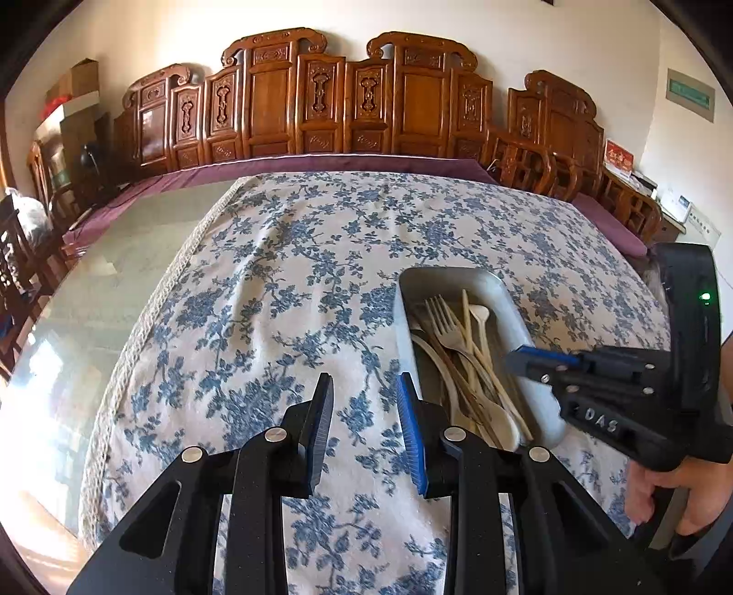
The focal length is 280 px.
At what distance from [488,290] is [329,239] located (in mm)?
247

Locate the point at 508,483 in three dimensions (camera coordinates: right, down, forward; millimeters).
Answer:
(41, 50, 63)

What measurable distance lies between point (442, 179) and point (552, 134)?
1085 millimetres

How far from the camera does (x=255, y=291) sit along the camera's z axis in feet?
1.111

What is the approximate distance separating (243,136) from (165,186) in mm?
441

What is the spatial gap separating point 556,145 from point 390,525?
5.654 feet

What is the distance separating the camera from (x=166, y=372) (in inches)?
9.80

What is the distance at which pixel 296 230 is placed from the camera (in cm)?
44.0

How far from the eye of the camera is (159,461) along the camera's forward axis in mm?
181

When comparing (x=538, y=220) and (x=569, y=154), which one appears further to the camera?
(x=569, y=154)

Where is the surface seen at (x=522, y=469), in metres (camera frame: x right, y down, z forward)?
(0.045, 0.046, 0.063)

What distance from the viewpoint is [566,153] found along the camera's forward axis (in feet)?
3.550

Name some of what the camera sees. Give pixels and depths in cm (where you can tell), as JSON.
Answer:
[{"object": "tablecloth", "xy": [298, 275], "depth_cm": 36.3}, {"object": "grey metal tray", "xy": [499, 286], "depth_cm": 29.4}, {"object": "glass-topped table", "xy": [119, 275]}]

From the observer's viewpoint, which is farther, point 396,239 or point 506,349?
point 396,239

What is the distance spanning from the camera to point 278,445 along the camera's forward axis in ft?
0.243

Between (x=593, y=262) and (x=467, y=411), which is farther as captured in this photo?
(x=593, y=262)

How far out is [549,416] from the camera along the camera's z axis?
196 millimetres

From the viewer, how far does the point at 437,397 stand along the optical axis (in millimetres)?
240
